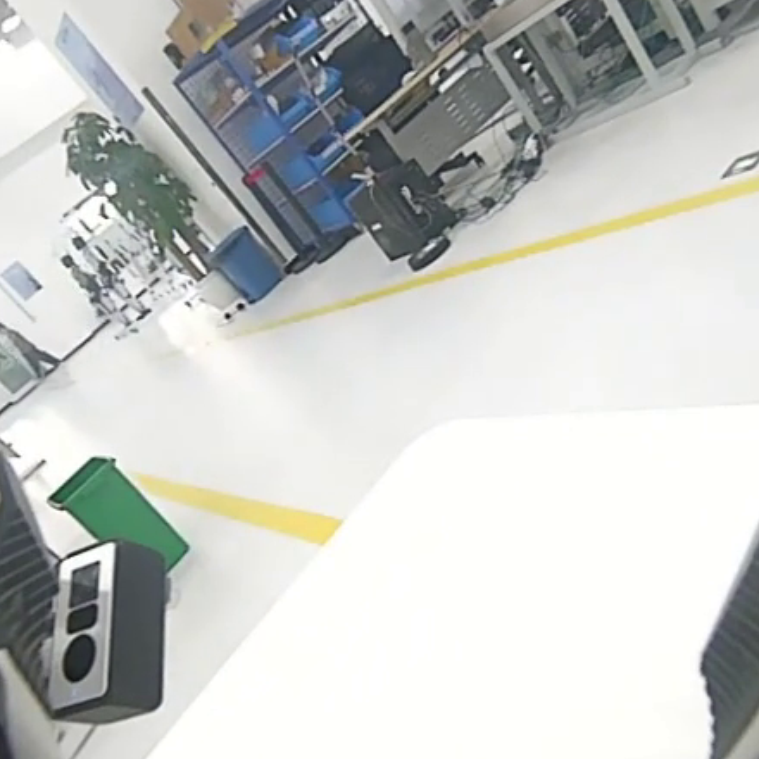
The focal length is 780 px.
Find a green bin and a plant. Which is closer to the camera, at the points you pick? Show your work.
Green bin: at (94, 495), depth ≈ 275.6 cm
Plant: at (109, 159), depth ≈ 582.3 cm
Depths: 275.6 < 582.3
Closer: green bin
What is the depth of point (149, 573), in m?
0.315
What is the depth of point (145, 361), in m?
6.160
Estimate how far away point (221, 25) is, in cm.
481.2
